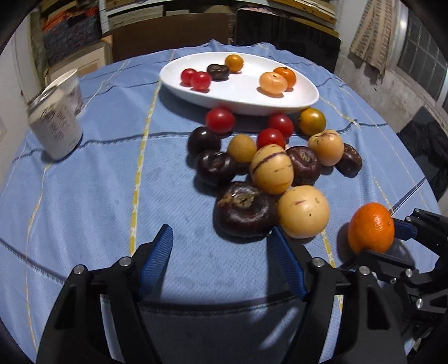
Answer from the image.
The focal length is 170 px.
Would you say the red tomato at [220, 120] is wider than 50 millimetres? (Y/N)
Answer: N.
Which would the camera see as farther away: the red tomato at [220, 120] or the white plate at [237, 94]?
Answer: The white plate.
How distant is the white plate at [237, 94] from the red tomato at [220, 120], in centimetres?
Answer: ~9.6 centimetres.
